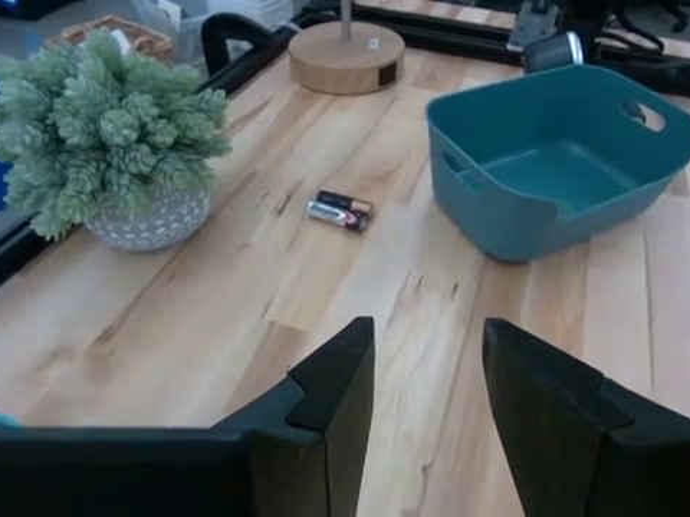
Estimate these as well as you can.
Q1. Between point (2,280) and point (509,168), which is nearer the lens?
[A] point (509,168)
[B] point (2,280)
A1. B

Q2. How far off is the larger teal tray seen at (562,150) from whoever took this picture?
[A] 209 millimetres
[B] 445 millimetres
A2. B

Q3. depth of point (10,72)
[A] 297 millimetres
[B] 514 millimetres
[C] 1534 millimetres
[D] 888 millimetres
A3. A

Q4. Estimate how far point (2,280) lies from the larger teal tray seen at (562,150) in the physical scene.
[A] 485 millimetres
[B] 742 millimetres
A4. A

